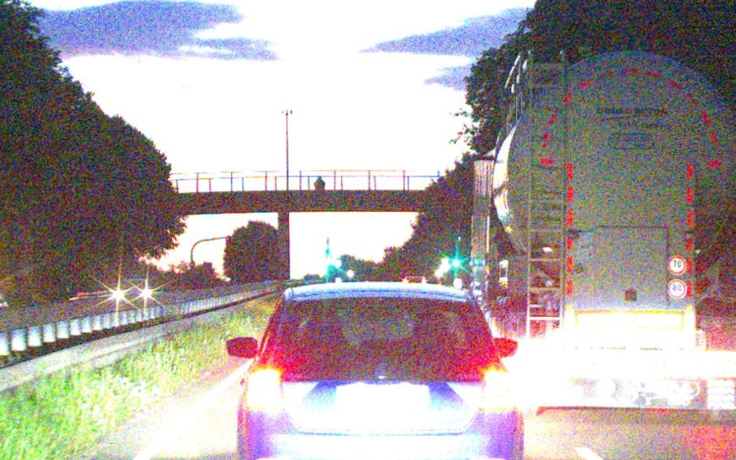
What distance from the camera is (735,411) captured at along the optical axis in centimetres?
2747

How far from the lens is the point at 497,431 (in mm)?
15007

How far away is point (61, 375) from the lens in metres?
24.5

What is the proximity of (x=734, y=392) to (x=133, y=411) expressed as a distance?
6.18 meters

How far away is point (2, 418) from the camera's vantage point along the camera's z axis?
62.1ft

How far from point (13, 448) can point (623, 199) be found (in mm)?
11045

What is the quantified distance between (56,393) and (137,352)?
920 centimetres

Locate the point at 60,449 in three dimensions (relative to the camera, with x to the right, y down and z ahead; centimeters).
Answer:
(-215, 152, 1952)

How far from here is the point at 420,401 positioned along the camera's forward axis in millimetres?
15021

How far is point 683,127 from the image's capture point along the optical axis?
27.9 meters

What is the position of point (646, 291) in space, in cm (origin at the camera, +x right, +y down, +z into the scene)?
(274, 61, 2749)

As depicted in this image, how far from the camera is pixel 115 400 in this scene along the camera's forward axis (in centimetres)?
2393

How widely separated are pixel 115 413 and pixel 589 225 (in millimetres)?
6088

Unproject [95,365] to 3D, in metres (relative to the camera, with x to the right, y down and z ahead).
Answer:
(-2.63, 1.30, 26.90)

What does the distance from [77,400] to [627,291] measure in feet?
24.3

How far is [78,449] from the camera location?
20.7 meters

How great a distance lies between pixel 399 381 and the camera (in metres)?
15.0

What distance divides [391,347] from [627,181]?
1295cm
